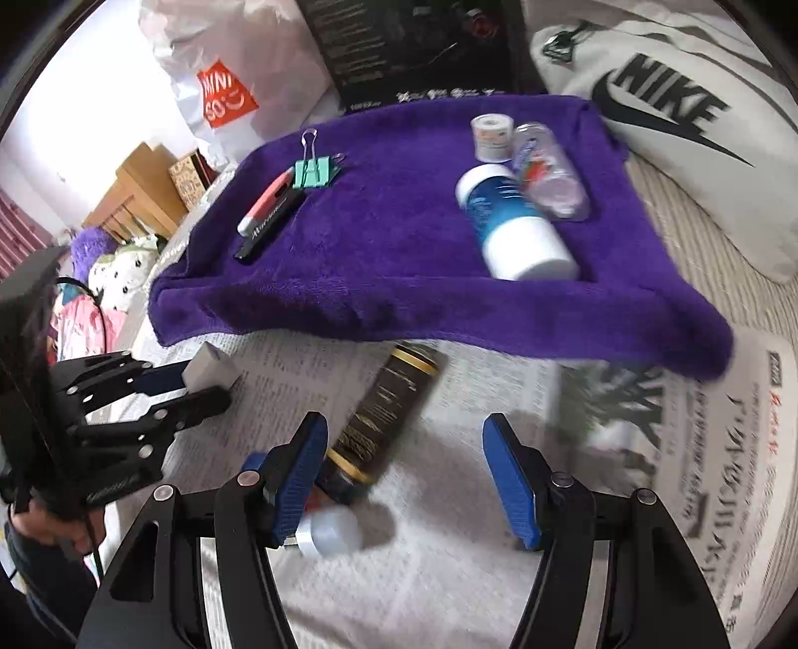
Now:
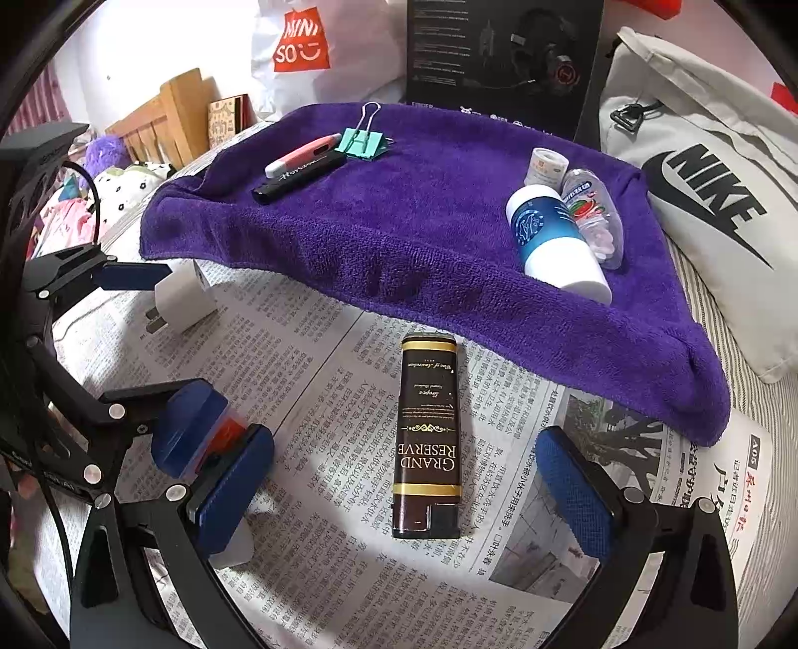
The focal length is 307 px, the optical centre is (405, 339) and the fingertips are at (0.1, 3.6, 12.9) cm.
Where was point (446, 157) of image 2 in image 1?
[395, 154]
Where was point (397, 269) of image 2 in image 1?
[366, 307]
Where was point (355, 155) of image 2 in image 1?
[312, 186]
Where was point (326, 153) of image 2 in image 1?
[286, 193]
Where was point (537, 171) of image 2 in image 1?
[482, 142]
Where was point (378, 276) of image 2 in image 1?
[355, 315]
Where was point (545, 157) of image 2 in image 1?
[486, 125]
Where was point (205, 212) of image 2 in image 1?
[198, 297]
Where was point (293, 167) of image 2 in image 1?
[261, 220]
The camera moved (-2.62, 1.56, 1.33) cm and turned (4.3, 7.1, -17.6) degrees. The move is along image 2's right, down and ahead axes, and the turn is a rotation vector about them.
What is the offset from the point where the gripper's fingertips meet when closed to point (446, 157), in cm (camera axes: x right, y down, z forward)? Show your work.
Match in image 1: (395, 154)
Lens distortion: significant, but it mostly cancels in the depth
Corrected for the turn = (395, 154) rotated by (-4.3, -7.1, 17.6) degrees = (409, 183)
Disparity in x = 409 - 446 = -37 px
Pixels from centre = 409 - 405 = 4 px
Depth = (focal length * move right - pixels from centre * move ahead) / disparity = (307 * (-2.62) - 4 * 1.33) / (-37) = (-804.34 - 5.32) / (-37) = -809.66 / (-37) = 21.9 cm
Right of the camera: about 3.4 cm
Down from the camera: about -14.9 cm
From the fingertips = (right, down, depth) - fingertips = (3.4, -14.9, 21.9) - (0.1, 3.6, 12.9) = (3.3, -18.5, 9.0) cm
Between the fingers? no
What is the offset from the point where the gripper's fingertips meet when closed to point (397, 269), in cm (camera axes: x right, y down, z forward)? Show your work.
Match in image 1: (366, 307)
Lens distortion: small
Corrected for the turn = (366, 307) rotated by (-4.3, -7.1, 17.6) degrees = (336, 313)
Disparity in x = 336 - 397 = -61 px
Pixels from centre = 336 - 405 = -69 px
Depth = (focal length * move right - pixels from centre * move ahead) / disparity = (307 * (-2.62) - (-69) * 1.33) / (-61) = (-804.34 - (-91.77)) / (-61) = -712.57 / (-61) = 11.7 cm
Right of the camera = (x - centre x) * depth / focal length = (397 - 405) * 11.7 / 307 = -0.3 cm
Down from the camera = (y - centre y) * depth / focal length = (269 - 339) * 11.7 / 307 = -2.7 cm
From the fingertips = (right, down, depth) - fingertips = (-0.3, -2.7, 11.7) - (0.1, 3.6, 12.9) = (-0.4, -6.3, -1.2) cm
Between the fingers? no
